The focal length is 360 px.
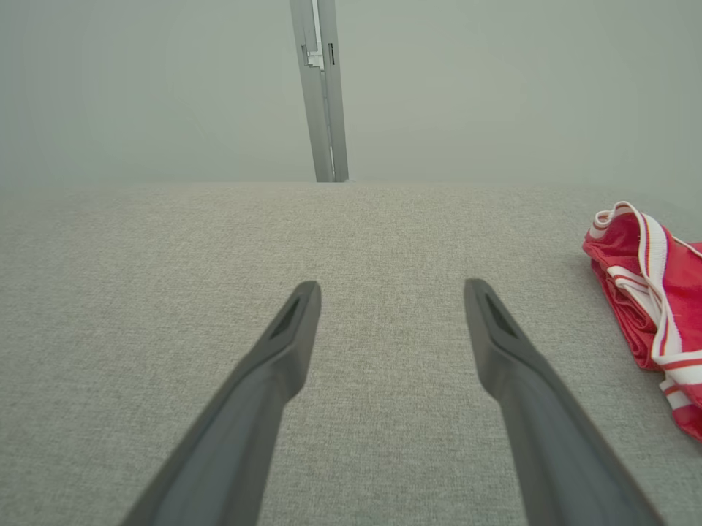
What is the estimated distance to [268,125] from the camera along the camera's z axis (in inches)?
29.24

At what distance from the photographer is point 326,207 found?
387 millimetres

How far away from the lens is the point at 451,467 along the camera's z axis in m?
0.168

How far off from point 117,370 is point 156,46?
698 millimetres

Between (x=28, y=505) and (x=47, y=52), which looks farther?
(x=47, y=52)

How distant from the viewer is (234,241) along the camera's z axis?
33.6cm

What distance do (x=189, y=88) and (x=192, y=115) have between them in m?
0.054

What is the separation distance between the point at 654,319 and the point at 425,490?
6.73 inches

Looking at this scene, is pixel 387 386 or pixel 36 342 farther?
pixel 36 342

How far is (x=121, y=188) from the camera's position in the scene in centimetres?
49.1

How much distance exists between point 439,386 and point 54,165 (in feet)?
3.459

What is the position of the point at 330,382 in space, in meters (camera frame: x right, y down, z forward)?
(-0.012, 0.069, 0.208)

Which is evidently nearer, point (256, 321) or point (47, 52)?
point (256, 321)

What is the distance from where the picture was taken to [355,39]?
0.639 metres

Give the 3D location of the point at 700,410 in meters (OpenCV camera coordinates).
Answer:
(0.175, 0.074, 0.162)

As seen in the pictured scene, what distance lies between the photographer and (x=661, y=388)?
18.4 cm

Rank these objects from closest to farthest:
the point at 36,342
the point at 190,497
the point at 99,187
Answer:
the point at 190,497, the point at 36,342, the point at 99,187

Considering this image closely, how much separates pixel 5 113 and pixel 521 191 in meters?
1.080

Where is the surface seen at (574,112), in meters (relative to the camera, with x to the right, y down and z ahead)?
(0.422, -0.285, 0.643)

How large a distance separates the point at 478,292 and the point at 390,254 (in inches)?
8.20

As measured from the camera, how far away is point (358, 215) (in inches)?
14.39

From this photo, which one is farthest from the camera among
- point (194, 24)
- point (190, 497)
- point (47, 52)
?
point (47, 52)

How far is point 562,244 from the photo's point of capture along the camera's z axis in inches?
12.05
